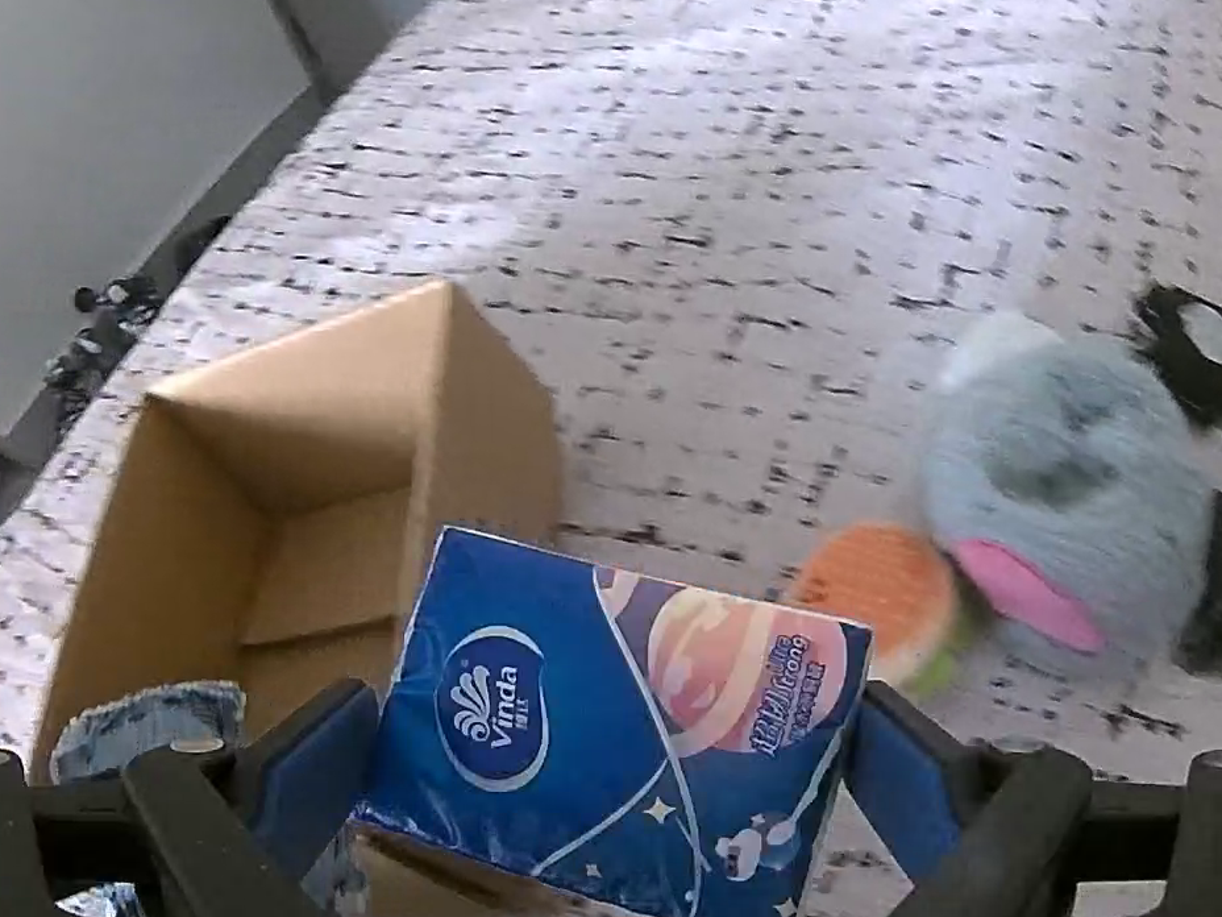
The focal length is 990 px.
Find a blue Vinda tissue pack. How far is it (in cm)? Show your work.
Position in the image: (622, 725)
Opposite edges: (566, 892), (660, 580)
Span in pixels = √((660 − 566)² + (892 − 580)²) = 326 px
True span ≈ 4.4 cm
Distance = focal length × true span / span in pixels = 990 × 4.4 / 326 = 13.4 cm
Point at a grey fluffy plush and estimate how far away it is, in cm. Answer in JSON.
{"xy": [1069, 501], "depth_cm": 24.5}
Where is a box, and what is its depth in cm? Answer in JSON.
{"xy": [306, 514], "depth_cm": 42.8}
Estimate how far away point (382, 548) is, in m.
0.398
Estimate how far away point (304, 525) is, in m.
0.425
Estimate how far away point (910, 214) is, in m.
0.410
